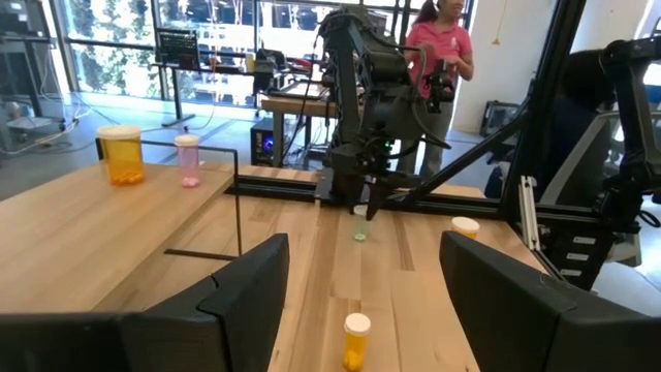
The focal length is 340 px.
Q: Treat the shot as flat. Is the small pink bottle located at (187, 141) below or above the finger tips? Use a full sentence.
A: In the shot, the small pink bottle located at (187, 141) is above the finger tips.
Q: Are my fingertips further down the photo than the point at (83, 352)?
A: No.
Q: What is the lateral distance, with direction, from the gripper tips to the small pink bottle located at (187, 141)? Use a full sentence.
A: The left/right displacement of the small pink bottle located at (187, 141) relative to the tool tip is 18.7 cm to the left.
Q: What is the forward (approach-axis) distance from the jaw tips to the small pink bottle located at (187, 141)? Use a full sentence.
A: Counting only the direction the gripper points, the small pink bottle located at (187, 141) is ahead of the jaw tips by 30.0 cm.
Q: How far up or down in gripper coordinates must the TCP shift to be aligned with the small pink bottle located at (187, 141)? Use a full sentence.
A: For the arm to point straight at the small pink bottle located at (187, 141), its up/down shift in the gripper's own frame is 2.7 cm down.
